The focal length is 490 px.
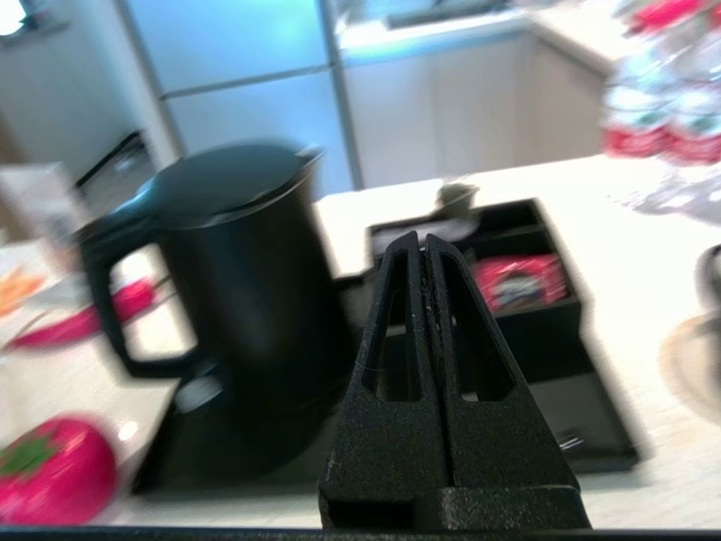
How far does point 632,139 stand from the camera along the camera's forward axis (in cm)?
52.6

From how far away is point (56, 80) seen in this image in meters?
3.40

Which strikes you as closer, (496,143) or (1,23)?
(496,143)

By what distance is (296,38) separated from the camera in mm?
1680

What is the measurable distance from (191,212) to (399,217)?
33.0cm

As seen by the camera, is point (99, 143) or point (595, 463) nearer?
point (595, 463)

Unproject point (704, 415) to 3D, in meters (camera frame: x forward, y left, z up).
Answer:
(0.325, -0.240, -0.101)

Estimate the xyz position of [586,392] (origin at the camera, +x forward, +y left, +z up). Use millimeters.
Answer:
(356, -170, -92)

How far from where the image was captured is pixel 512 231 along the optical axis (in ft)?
1.45

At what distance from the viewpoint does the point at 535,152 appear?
179.8 cm

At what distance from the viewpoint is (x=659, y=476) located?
0.30 m

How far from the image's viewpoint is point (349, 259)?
21.67 inches

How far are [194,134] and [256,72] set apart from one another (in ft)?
1.17

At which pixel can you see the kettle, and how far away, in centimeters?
[237,255], 32.0 centimeters

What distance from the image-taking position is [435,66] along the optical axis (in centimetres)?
175.8

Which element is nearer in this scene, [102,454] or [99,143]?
[102,454]

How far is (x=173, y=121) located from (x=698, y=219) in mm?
1805

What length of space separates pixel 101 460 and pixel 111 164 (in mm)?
3707
